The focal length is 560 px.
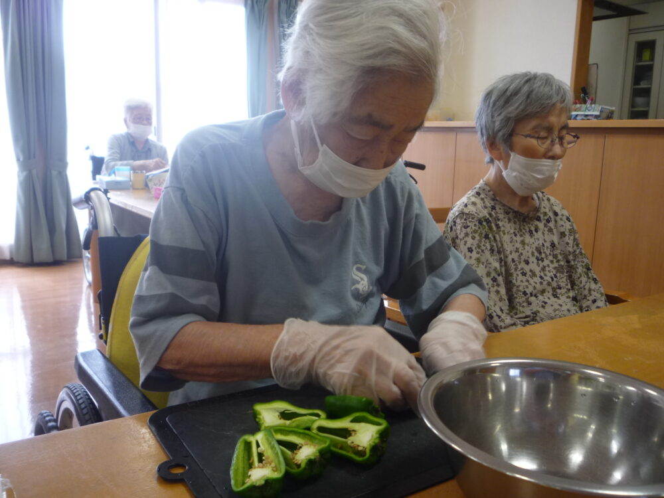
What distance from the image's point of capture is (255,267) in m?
0.99

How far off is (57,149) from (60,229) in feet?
2.17

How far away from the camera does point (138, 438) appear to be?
0.69 metres

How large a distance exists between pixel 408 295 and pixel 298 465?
0.63 m

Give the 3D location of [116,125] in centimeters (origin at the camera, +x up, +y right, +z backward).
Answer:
(108, -189, -495)

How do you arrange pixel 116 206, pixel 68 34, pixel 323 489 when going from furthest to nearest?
pixel 68 34 → pixel 116 206 → pixel 323 489

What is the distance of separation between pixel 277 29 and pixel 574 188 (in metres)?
3.34

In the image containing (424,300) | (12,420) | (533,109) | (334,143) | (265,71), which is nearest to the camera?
(334,143)

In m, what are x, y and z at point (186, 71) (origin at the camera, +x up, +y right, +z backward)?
(1.63, -1.34, -5.18)

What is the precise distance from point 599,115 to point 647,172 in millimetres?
514

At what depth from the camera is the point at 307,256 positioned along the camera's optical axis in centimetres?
101

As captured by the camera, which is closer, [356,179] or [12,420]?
[356,179]

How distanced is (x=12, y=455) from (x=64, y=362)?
2.29 metres

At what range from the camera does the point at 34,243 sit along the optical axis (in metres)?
4.64

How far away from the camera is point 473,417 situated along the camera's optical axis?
690 mm

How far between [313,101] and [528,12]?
4.31 metres

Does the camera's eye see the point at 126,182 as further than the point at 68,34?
No

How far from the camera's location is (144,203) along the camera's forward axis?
267 cm

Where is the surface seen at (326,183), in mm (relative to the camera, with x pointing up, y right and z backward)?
(115, -10, -990)

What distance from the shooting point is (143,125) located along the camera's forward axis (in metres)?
4.50

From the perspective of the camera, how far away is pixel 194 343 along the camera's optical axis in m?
0.86

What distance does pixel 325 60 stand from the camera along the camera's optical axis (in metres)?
0.85

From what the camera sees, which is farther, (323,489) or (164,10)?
(164,10)
